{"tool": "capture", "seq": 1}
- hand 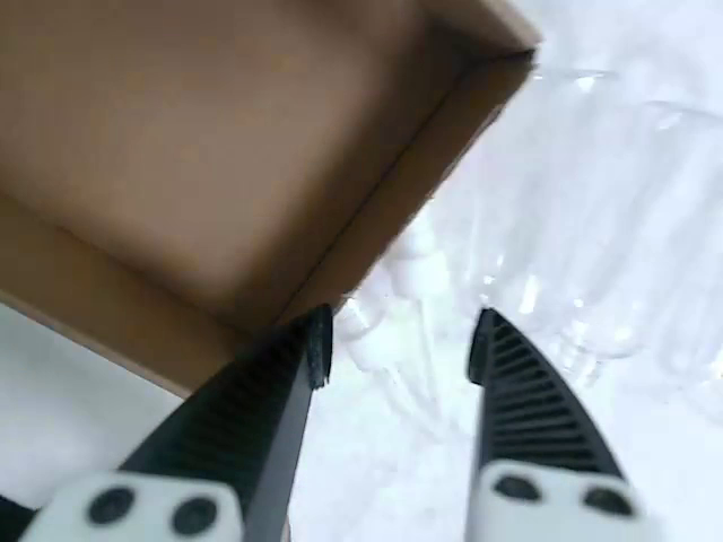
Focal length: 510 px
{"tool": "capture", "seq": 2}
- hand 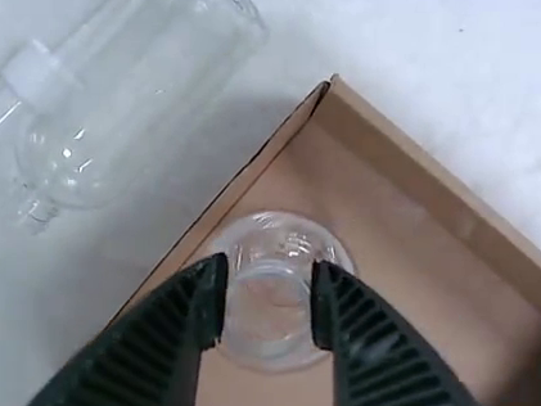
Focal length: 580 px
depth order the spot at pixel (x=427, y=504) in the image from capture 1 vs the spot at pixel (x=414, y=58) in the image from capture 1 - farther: the spot at pixel (x=427, y=504) in the image from capture 1
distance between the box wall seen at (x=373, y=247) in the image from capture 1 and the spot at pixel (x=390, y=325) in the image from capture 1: 0.063 meters
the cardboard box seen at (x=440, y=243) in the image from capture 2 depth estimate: 0.233 meters
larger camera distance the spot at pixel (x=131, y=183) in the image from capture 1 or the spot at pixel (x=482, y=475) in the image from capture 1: the spot at pixel (x=131, y=183) in the image from capture 1
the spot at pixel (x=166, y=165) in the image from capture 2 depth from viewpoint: 0.233 meters
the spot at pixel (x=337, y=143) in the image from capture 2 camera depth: 0.234 meters
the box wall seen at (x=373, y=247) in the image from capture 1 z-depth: 0.164 meters
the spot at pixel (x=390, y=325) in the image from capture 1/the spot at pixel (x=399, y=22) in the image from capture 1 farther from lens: the spot at pixel (x=390, y=325) in the image from capture 1
